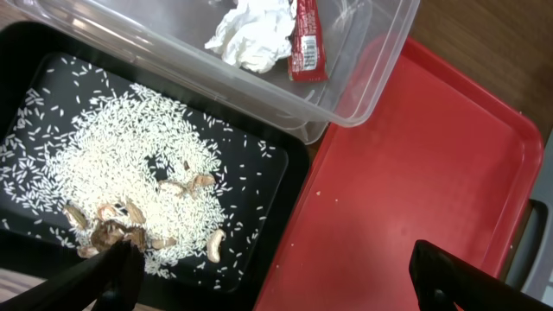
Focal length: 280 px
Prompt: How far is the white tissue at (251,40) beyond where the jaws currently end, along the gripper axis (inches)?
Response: 8.3 in

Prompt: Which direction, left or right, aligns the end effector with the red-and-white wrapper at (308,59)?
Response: right

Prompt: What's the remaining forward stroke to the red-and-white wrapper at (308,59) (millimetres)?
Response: 224 mm

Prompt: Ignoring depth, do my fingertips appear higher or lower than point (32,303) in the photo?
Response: higher

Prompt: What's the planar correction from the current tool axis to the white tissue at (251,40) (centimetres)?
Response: left: 2.4 cm, up: 5.5 cm

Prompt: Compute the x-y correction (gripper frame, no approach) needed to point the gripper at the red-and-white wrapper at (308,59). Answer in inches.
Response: right: 1.2 in, up: 1.4 in

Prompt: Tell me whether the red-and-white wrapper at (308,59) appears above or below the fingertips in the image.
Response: above

